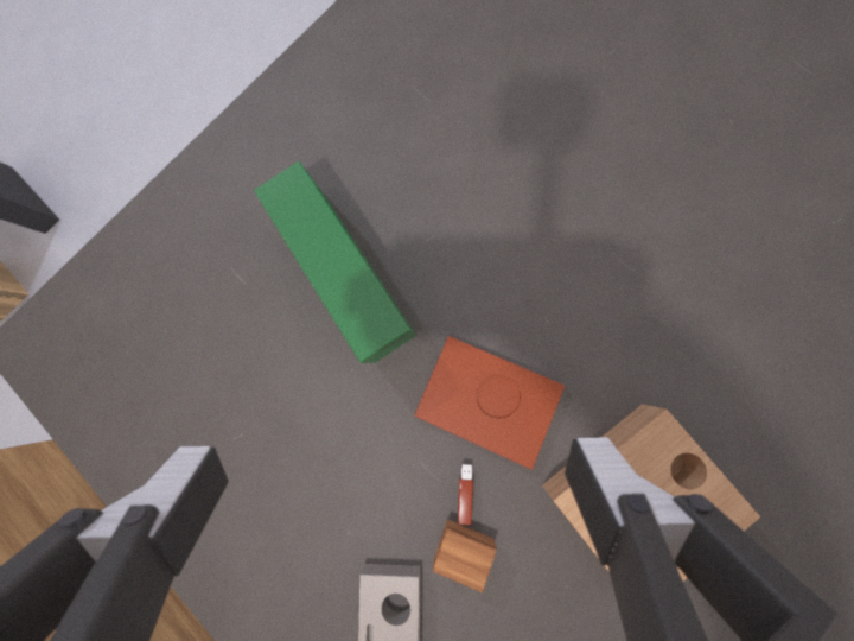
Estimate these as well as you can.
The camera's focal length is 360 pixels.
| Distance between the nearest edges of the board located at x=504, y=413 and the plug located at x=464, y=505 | 0.7 in |
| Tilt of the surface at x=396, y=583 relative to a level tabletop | 1 deg |
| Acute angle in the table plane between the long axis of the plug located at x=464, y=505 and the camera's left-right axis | 87 deg |
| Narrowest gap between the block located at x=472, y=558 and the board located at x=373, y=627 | 0.5 in |
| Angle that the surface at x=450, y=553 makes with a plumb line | 90 deg |
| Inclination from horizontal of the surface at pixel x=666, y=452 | 0 deg |
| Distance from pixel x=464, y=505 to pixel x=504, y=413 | 3.3 in |
